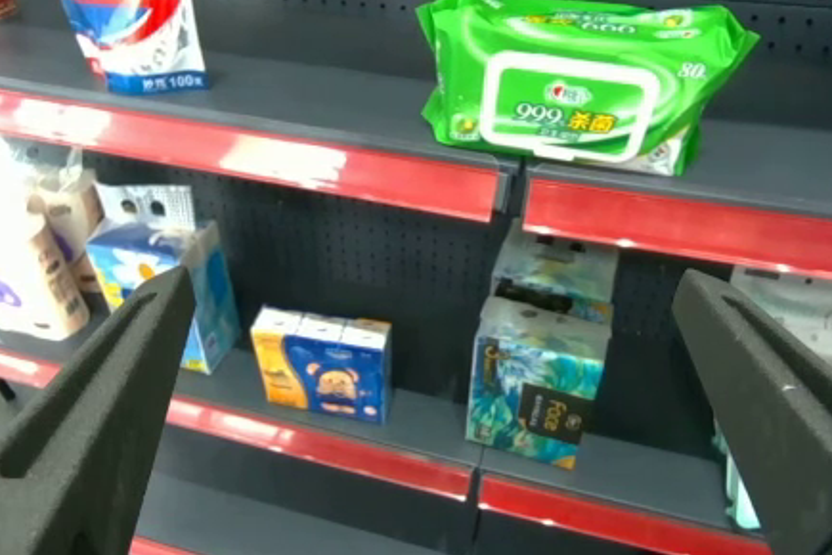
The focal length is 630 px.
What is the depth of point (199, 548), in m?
0.987
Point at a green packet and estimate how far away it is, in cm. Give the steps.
Location: (580, 79)
Endpoints: (437, 66), (713, 92)
Span in the image = √((713 - 437)² + (92 - 66)²) = 277 px
Actual span ≈ 18.8 cm
Distance = focal length · actual span / span in the image = 630 · 18.8 / 277 = 42.8 cm
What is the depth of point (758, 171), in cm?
47.1
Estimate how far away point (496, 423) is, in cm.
72.0
